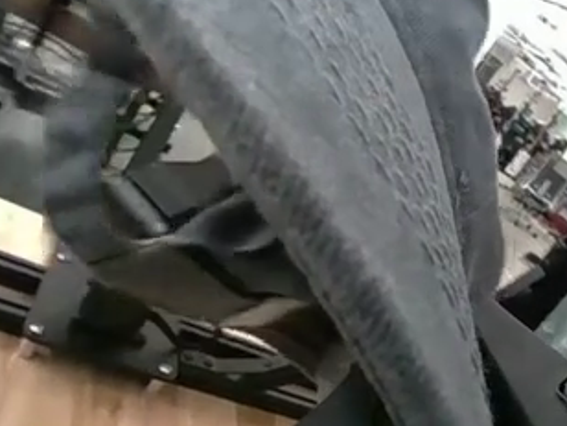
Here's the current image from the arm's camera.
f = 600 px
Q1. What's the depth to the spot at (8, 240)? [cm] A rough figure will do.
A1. Roughly 61 centimetres from the viewpoint.

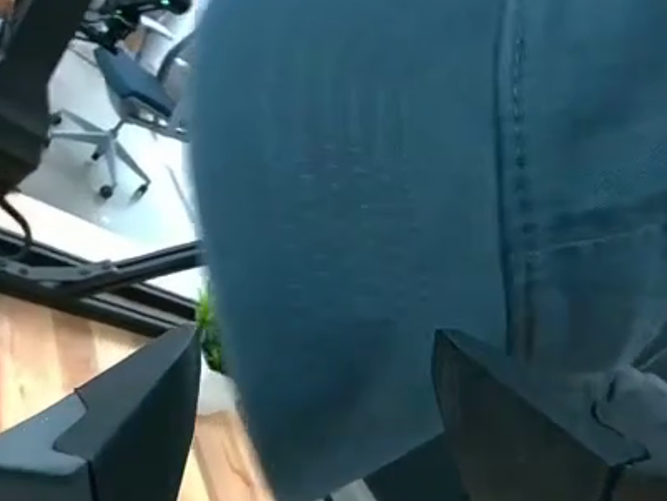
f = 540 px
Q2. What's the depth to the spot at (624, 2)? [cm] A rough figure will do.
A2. Roughly 11 centimetres from the viewpoint.

